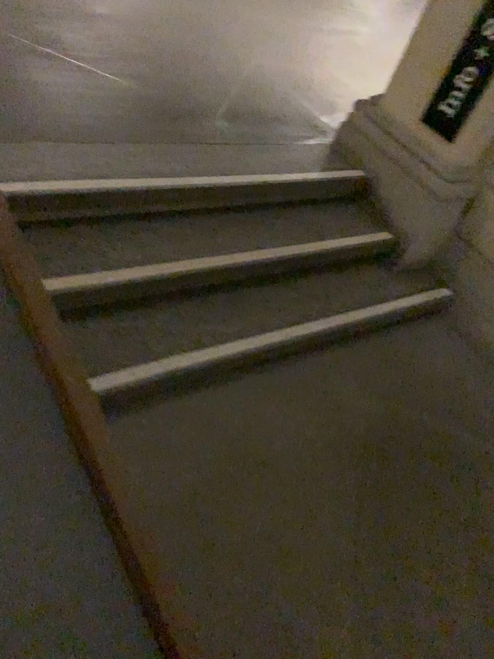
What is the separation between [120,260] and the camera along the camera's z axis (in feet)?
6.30

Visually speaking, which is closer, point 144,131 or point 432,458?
point 432,458

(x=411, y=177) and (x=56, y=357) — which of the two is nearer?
(x=56, y=357)

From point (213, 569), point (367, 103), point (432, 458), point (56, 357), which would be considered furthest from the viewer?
point (367, 103)

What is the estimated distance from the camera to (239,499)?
1705 mm

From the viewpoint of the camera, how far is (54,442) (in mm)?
1272

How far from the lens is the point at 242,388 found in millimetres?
2037

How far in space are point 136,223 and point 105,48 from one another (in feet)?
4.58

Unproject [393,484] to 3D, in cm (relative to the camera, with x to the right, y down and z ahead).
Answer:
(52, 57, 194)

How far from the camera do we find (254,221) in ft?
7.88

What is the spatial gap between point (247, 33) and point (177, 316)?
2.82 meters

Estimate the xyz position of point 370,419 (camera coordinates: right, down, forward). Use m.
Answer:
(0.49, 0.38, 2.13)

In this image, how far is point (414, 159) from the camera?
2.60 metres

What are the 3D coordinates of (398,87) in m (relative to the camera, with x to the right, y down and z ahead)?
(0.74, -1.14, 2.66)

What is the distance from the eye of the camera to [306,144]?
9.23ft

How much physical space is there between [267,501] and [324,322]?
2.67 feet

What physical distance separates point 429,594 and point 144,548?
102cm

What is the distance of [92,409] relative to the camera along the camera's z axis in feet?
4.19

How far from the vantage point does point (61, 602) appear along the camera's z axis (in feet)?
3.51

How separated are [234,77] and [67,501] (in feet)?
9.17

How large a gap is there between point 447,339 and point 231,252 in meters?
1.24

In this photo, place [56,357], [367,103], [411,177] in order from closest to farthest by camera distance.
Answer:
[56,357]
[411,177]
[367,103]
